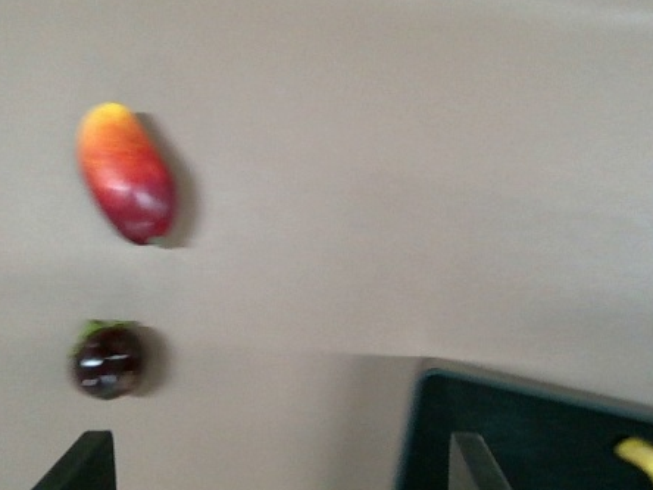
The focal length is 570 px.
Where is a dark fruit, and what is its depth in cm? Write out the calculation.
Location: (109, 358)
Endpoints: (108, 322), (108, 398)
Apparent size = 398 - 322 = 76 px
Physical size ~ 6.0 cm
Depth = focal length * physical size / apparent size = 570 * 6.0 / 76 = 45.0 cm
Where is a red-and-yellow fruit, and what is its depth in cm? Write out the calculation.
Location: (128, 178)
Endpoints: (89, 112), (162, 236)
Apparent size = sqrt((162 - 89)**2 + (236 - 112)**2) = 144 px
Physical size ~ 11.9 cm
Depth = focal length * physical size / apparent size = 570 * 11.9 / 144 = 47.1 cm
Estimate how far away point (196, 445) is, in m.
0.492
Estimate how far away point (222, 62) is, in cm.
49.3
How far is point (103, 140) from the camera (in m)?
0.452
